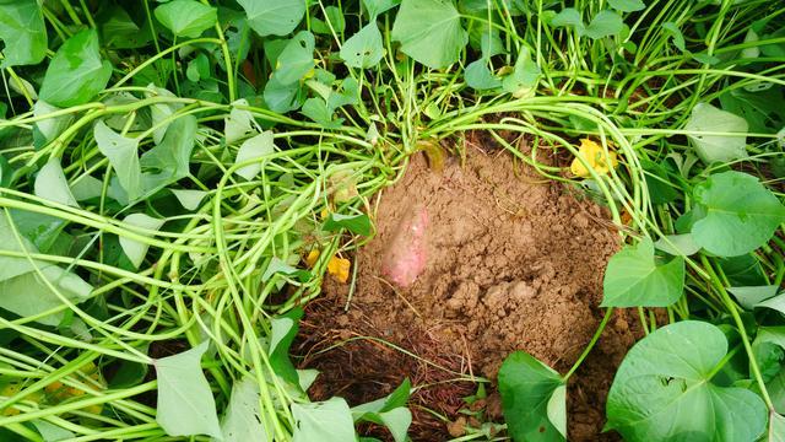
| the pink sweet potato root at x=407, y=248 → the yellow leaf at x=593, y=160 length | 0.26 m |
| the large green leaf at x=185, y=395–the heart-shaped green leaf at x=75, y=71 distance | 0.42 m |
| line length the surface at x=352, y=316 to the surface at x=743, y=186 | 0.50 m |
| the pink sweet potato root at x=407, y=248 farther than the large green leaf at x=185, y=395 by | 0.19 m |
